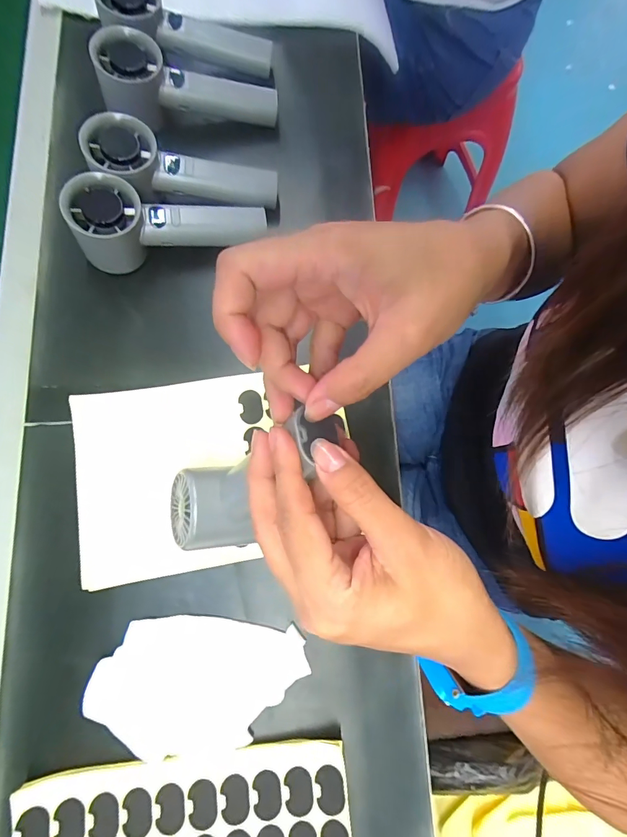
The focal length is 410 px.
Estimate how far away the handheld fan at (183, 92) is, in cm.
37.0
